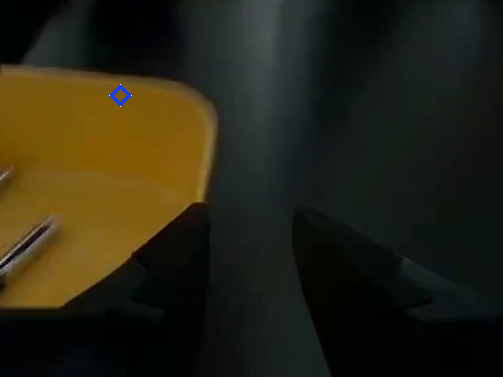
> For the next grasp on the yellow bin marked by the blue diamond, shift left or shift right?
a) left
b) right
a
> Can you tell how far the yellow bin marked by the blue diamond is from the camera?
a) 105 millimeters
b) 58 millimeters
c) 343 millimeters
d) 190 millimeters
d
